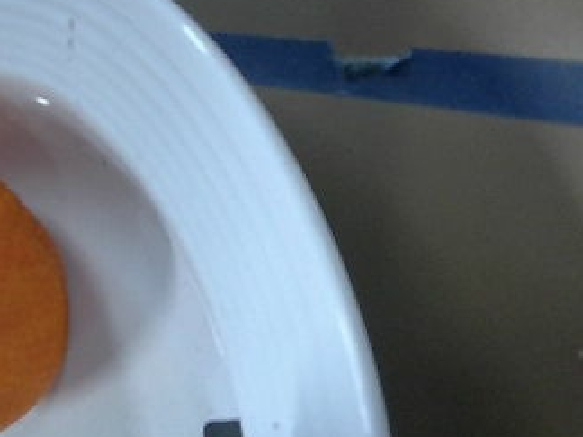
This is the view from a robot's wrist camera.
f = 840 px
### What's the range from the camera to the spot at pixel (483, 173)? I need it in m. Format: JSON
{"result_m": 0.146}

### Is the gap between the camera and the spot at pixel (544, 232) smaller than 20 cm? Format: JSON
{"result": true}

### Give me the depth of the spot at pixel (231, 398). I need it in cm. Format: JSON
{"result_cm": 16.5}

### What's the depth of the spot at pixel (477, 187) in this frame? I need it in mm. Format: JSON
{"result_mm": 147}

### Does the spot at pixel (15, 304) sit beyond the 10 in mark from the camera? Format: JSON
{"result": false}

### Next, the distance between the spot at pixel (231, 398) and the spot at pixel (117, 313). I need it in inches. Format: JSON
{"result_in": 1.6}

